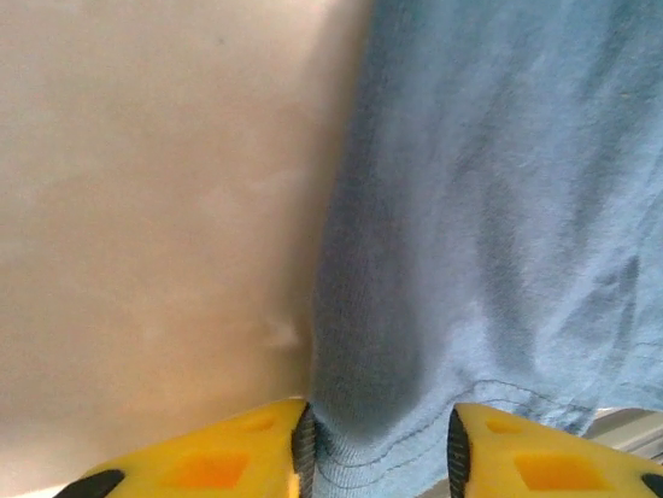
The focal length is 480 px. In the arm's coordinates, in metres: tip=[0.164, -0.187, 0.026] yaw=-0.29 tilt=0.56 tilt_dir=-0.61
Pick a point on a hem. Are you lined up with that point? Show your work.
Hem: at (383, 466)
Where the gripper would land: (375, 414)
Gap right in the picture ≈ 0.003 m
Gap up in the picture ≈ -0.024 m
Picture right, in the arm's axes = (cos(yaw), sin(yaw)) = (cos(-0.29), sin(-0.29)) = (0.958, -0.286)
Picture up, in the arm's axes = (-sin(yaw), cos(yaw)) = (0.286, 0.958)
Move = gap right · picture right + gap up · picture up = 0.003 · (0.958, -0.286) + (-0.024) · (0.286, 0.958) = (-0.004, -0.024) m
New position = tip + move = (0.164, -0.187) + (-0.004, -0.024) = (0.160, -0.211) m
Distance to move = √((-0.004)² + (-0.024)²) = 0.024 m
Lined up (within 0.02 m)? 0.024 ≥ 0.02, so no
